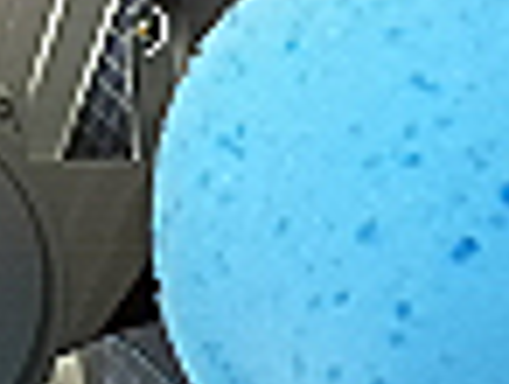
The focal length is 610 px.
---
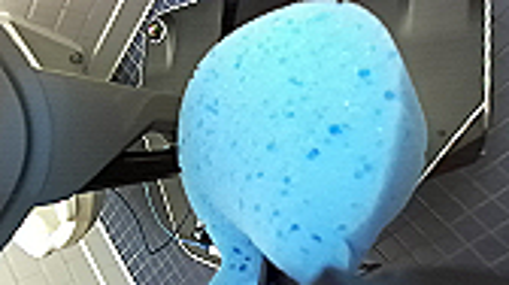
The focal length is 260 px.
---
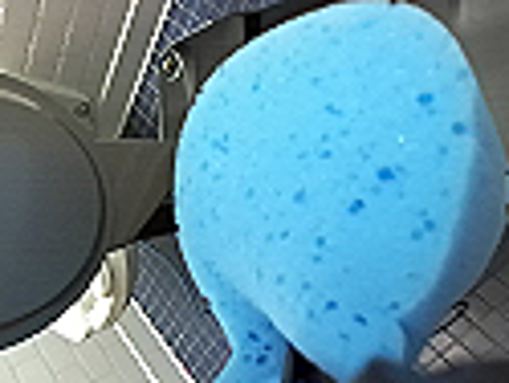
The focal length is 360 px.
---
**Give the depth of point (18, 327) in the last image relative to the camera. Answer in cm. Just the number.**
16.9

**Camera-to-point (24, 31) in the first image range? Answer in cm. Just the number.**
126.1

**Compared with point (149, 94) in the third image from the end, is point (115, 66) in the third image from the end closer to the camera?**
Nope

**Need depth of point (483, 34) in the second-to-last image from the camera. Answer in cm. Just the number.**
33.9

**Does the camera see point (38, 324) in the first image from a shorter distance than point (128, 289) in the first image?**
Yep

